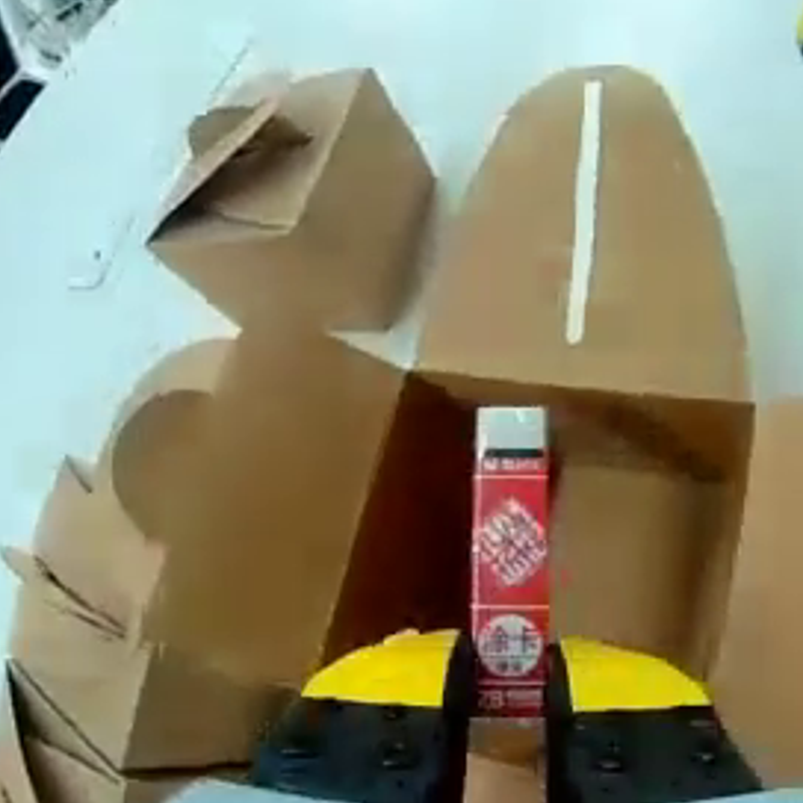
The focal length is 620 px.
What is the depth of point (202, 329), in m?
0.34
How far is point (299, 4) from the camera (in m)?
0.50
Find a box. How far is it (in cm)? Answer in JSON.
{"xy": [296, 214], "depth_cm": 22.4}
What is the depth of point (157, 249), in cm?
25.4
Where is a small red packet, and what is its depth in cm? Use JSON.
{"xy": [512, 435], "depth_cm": 13.1}
